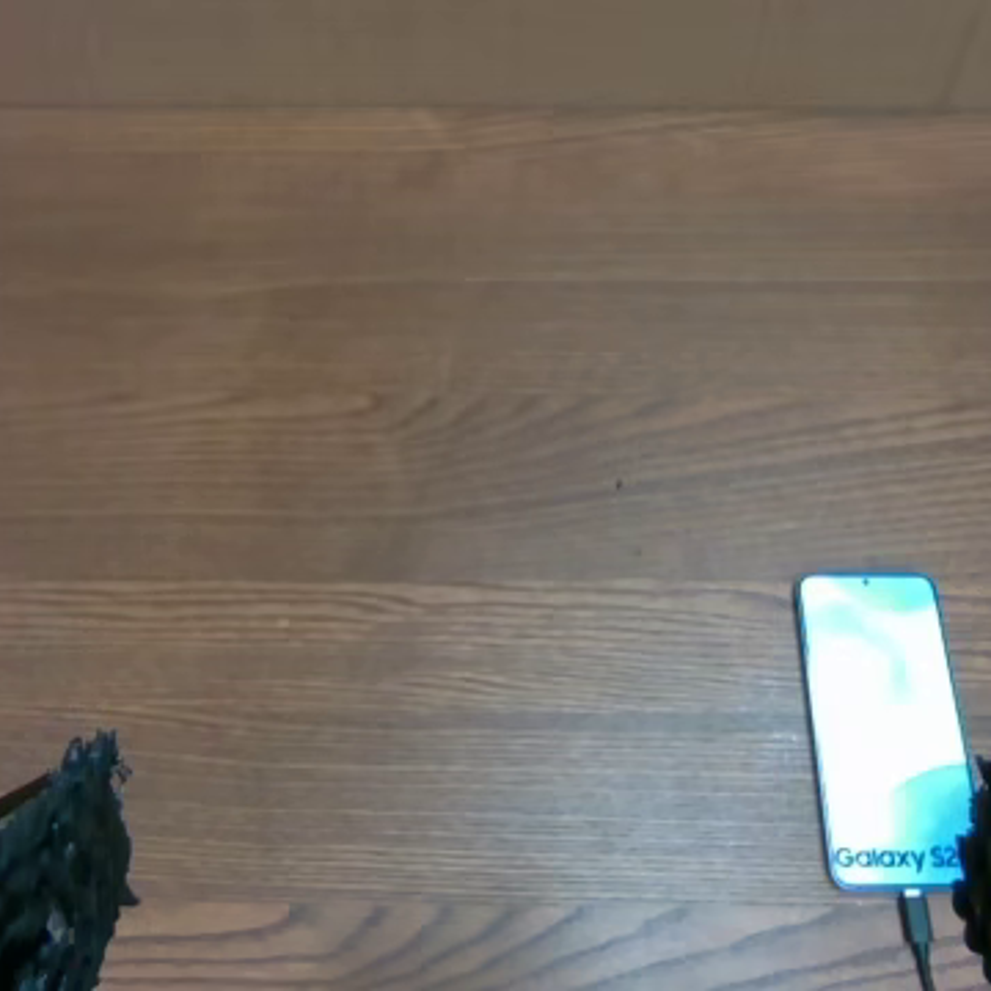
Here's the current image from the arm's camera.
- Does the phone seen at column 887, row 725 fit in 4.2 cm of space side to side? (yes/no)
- no
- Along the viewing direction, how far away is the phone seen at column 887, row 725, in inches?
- approx. 17.8 in
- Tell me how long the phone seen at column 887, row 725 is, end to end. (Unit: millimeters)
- approx. 154 mm
